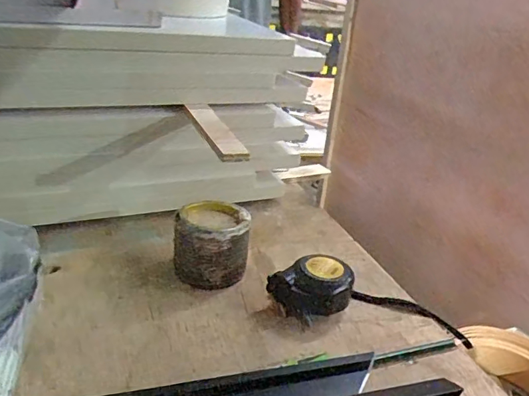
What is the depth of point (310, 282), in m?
0.416
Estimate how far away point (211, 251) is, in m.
0.442
